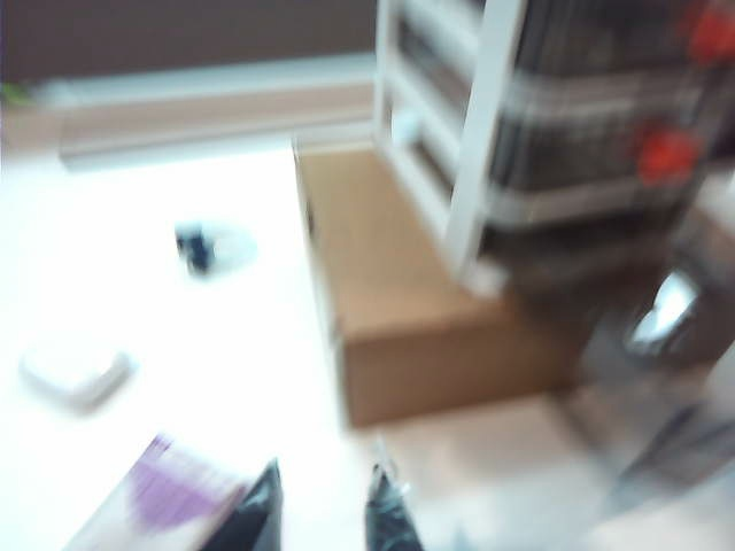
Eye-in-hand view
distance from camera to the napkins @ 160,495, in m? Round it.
about 0.23 meters
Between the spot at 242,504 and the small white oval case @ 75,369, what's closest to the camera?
the spot at 242,504
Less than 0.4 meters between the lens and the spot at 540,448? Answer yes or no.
yes
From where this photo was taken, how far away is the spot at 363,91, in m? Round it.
about 0.62 meters
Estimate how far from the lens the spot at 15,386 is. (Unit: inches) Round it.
about 12 inches
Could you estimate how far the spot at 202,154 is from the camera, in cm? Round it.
about 51 centimeters
